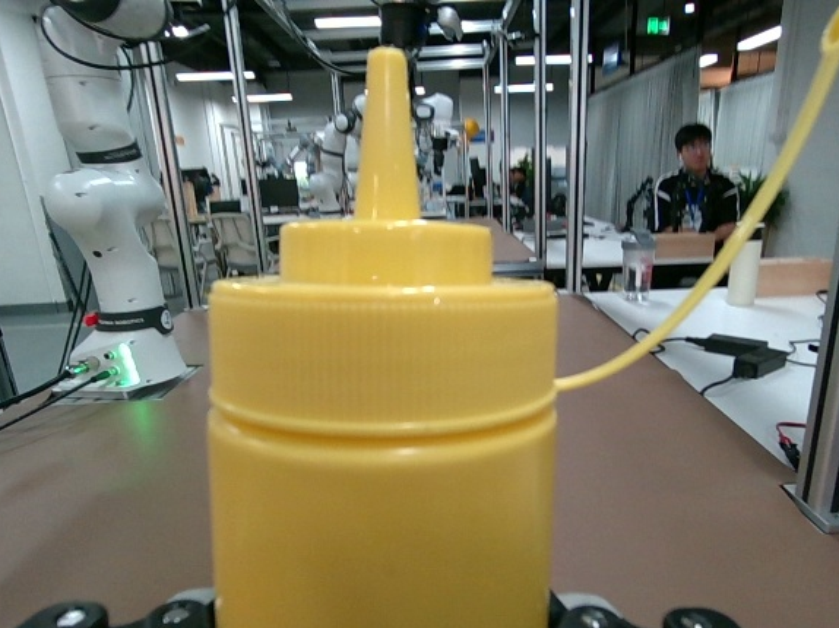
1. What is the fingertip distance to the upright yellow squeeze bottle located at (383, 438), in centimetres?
10.3
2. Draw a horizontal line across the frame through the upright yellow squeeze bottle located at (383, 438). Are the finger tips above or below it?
below
